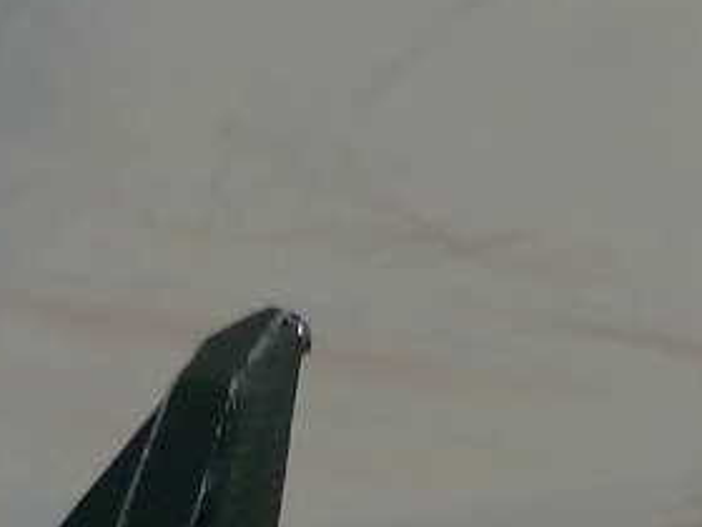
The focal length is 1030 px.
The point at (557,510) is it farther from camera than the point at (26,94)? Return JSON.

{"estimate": false}

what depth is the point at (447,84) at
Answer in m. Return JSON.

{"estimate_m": 0.586}

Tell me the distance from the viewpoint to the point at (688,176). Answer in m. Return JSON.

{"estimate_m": 0.528}

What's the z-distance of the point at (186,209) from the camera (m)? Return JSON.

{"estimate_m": 0.564}

